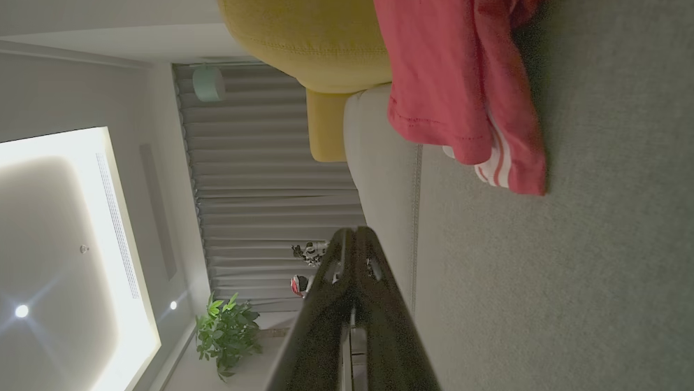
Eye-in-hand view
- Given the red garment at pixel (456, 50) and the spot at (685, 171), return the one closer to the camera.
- The spot at (685, 171).
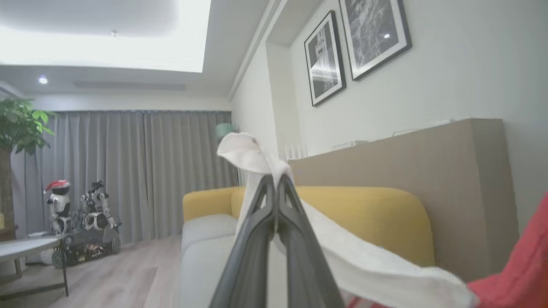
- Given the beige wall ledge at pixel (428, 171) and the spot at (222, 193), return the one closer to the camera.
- The beige wall ledge at pixel (428, 171).
